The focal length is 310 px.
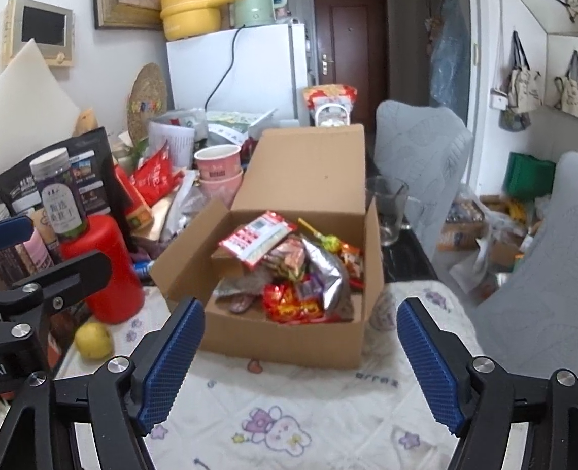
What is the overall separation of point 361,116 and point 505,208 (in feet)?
7.80

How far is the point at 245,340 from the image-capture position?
34.4cm

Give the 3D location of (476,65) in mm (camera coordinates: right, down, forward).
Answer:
(1135, -1017, 1441)

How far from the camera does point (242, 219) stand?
0.54 m

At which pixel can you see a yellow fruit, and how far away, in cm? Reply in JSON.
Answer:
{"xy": [93, 339], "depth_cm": 35.1}

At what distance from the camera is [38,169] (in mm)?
292

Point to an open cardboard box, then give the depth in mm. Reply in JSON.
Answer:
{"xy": [287, 341], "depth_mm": 328}

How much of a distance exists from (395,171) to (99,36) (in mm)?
954

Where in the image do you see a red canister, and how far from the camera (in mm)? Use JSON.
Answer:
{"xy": [123, 292], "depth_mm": 422}

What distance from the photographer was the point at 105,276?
5.03 inches

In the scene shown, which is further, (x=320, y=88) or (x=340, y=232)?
(x=320, y=88)

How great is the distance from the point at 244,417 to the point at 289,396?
2.27 inches

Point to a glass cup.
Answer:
(386,204)

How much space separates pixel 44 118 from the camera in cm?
48.0

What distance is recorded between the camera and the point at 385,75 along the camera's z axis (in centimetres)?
344.7

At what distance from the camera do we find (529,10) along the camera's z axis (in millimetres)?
1163

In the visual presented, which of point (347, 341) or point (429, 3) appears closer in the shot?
point (347, 341)

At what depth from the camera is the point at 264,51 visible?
3.096ft

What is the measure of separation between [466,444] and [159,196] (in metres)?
0.63

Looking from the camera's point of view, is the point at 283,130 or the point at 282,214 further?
the point at 283,130

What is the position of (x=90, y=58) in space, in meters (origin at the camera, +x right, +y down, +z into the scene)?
(-0.552, -0.470, 0.627)
